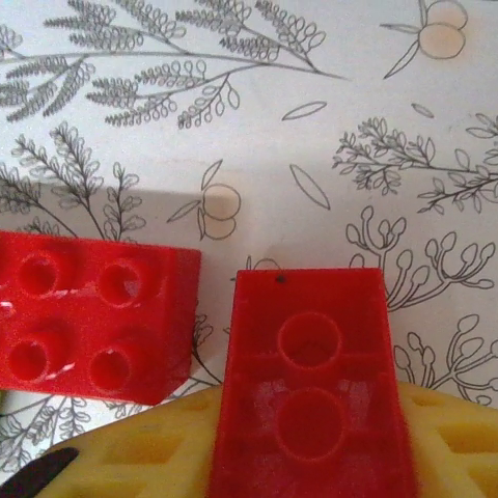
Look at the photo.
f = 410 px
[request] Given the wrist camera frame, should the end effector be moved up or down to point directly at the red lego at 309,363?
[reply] Up, in the camera frame.
